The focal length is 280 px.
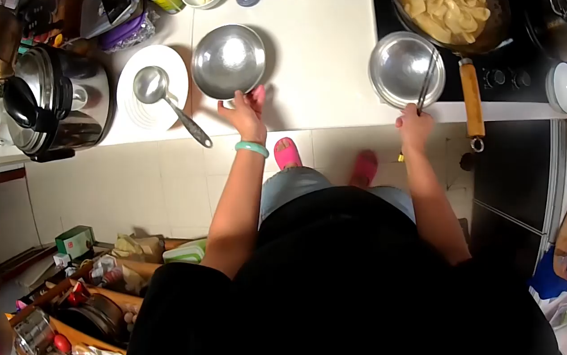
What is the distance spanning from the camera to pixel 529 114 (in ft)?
2.347

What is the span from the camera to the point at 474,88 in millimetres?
390

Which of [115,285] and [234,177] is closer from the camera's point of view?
[234,177]

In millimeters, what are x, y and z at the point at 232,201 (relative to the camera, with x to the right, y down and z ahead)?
(-84, 41, 449)

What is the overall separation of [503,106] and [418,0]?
28.44 inches

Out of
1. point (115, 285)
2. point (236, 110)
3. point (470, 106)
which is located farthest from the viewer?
point (115, 285)

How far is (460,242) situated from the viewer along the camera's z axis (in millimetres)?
366

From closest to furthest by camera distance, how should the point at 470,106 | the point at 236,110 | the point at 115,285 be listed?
the point at 470,106
the point at 236,110
the point at 115,285

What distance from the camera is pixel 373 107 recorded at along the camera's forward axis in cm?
67.8

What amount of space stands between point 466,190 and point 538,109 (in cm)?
80.0

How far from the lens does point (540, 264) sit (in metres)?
0.712

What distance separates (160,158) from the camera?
56.85 inches

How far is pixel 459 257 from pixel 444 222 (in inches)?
2.50

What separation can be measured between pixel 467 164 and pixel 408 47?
123.4cm

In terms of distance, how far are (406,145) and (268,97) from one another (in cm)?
33.1

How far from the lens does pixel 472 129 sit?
1.305ft

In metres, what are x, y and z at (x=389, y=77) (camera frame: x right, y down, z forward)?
(0.226, -0.214, 0.529)

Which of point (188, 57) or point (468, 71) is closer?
point (468, 71)

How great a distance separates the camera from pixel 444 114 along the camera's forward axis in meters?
0.582

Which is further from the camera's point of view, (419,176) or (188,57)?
(188,57)

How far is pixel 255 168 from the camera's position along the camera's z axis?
0.490 meters

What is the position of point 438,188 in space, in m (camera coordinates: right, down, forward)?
(0.257, 0.024, 0.409)

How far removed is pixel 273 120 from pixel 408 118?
301 mm
